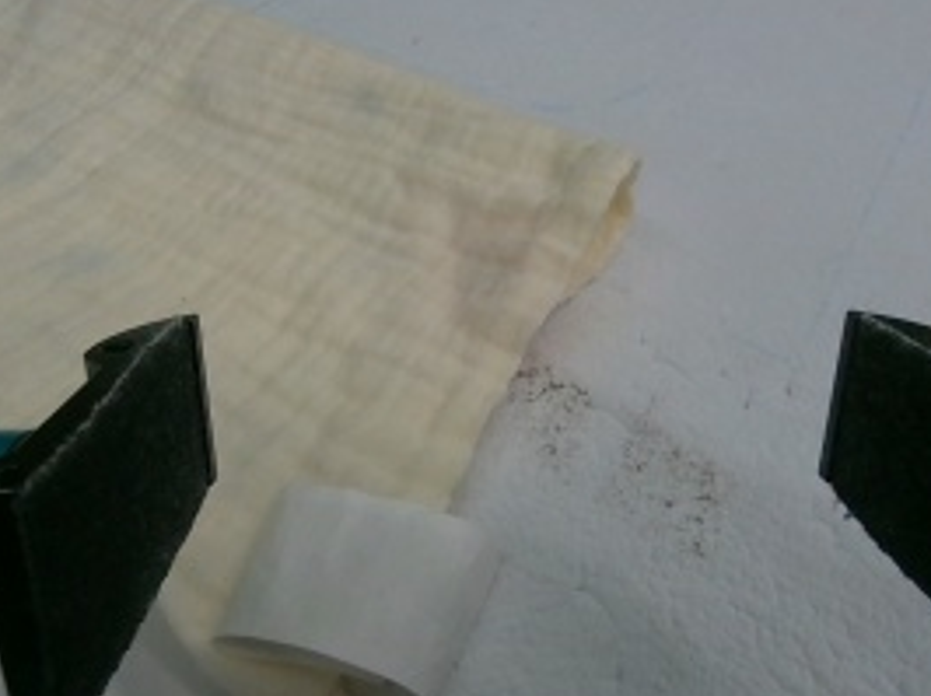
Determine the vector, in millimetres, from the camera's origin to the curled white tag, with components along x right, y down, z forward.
[-13, 45, 117]
